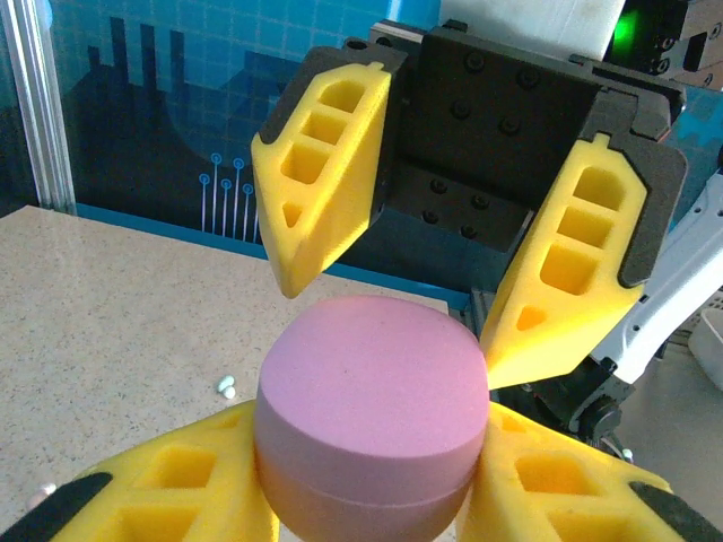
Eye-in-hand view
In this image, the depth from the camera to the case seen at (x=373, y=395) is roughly 66 mm.
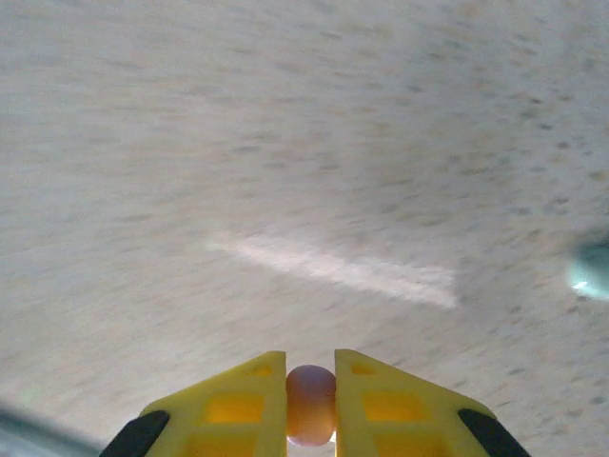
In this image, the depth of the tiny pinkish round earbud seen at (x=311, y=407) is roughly 83 mm.
